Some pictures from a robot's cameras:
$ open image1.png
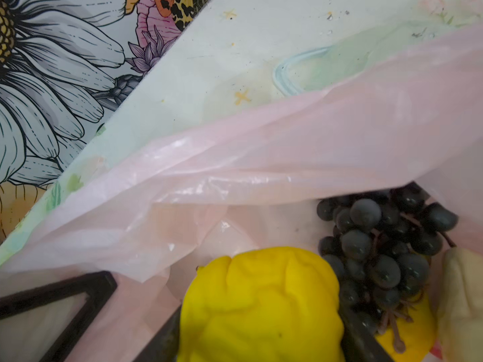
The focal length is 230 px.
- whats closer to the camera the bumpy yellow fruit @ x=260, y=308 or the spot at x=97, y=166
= bumpy yellow fruit @ x=260, y=308
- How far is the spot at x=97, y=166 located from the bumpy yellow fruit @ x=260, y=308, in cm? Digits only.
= 31.8
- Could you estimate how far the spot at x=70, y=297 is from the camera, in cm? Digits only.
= 15.2
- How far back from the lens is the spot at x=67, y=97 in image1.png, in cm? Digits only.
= 35.1
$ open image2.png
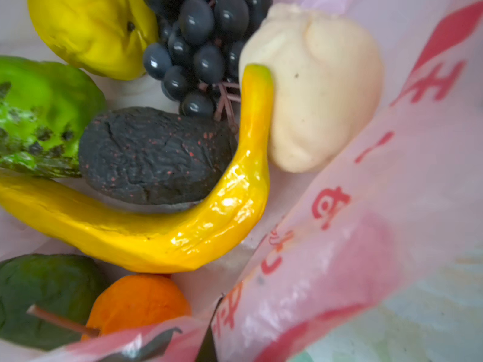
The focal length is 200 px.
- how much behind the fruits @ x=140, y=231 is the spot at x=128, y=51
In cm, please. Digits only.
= 2.7
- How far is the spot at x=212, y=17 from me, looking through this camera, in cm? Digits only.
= 11.4
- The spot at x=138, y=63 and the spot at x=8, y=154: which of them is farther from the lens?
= spot at x=138, y=63
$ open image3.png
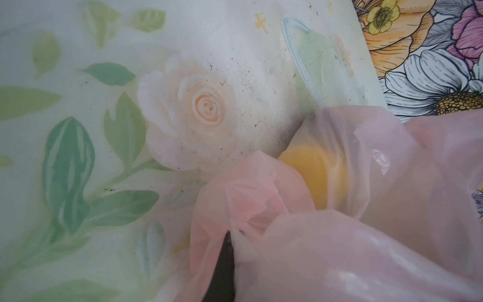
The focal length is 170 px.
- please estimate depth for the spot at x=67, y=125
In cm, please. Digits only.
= 10.7
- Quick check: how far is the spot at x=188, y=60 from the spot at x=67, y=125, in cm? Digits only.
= 10.0
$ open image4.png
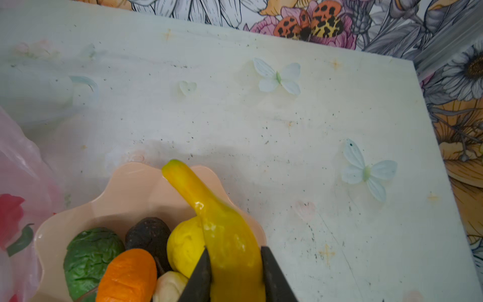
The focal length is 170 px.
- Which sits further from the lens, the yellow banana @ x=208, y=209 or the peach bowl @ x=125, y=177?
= peach bowl
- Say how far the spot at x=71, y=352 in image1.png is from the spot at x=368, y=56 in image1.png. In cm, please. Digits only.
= 34.2
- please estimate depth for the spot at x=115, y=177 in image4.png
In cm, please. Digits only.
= 20.4
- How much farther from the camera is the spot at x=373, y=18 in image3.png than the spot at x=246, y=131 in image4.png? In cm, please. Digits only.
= 8.4
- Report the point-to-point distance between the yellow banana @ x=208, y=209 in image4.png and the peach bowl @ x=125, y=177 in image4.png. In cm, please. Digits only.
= 17.0
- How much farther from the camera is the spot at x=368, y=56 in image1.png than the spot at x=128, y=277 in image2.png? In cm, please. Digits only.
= 12.1
